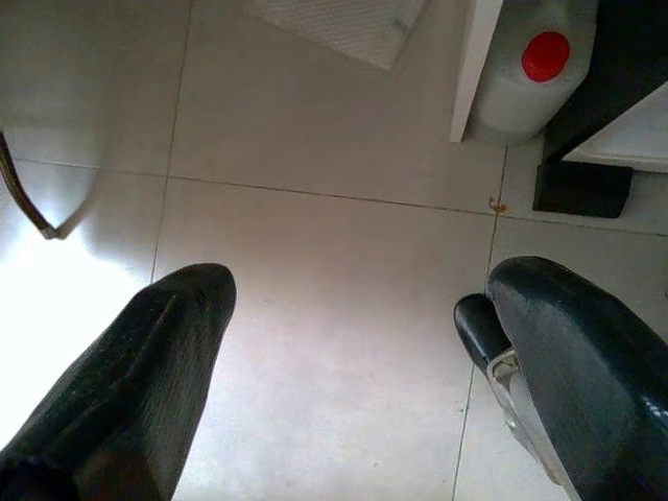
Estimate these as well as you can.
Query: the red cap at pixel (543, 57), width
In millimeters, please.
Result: Roughly 41 millimeters.
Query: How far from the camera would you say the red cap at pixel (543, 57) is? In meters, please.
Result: Roughly 0.403 meters.
